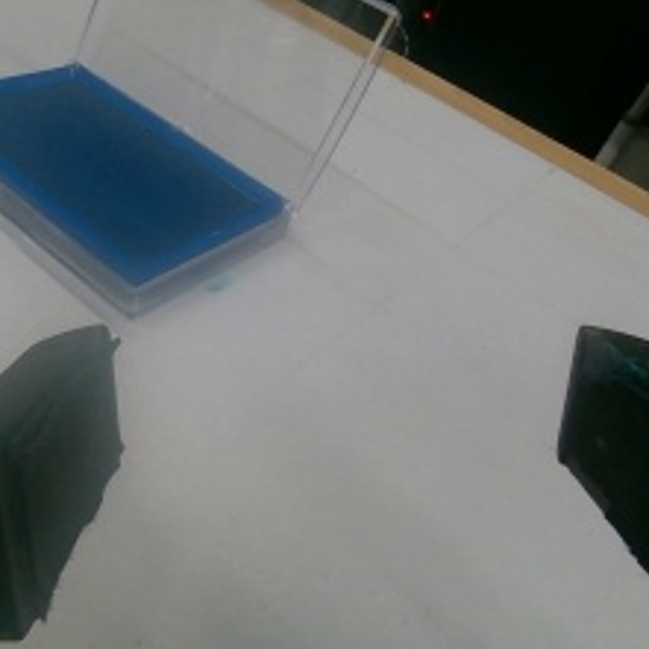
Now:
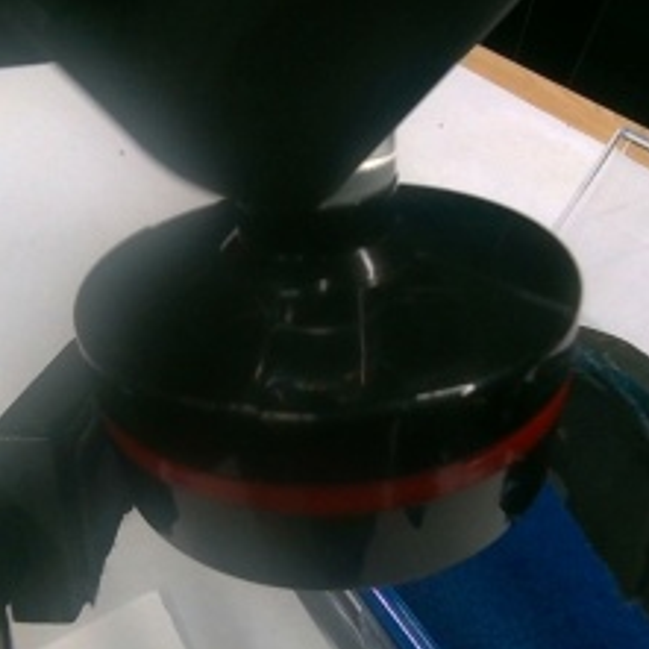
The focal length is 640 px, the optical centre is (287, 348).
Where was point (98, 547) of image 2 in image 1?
on the gripper
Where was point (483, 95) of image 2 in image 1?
out of view
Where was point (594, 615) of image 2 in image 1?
[132, 168]
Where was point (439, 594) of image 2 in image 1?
[29, 158]
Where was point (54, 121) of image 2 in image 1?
out of view
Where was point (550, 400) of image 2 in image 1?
on the gripper
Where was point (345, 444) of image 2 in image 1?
out of view
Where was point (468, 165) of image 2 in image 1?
out of view
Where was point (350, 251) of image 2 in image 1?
out of view
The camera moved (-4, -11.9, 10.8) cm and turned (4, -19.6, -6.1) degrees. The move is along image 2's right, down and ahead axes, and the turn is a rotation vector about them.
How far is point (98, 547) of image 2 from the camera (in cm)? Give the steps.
In image 1: it moves with the camera, so can't triangulate
Depth by eye ≈ 8.1 cm
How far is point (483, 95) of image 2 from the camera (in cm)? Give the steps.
In image 1: out of view, so can't triangulate
Depth by eye ≈ 42.4 cm
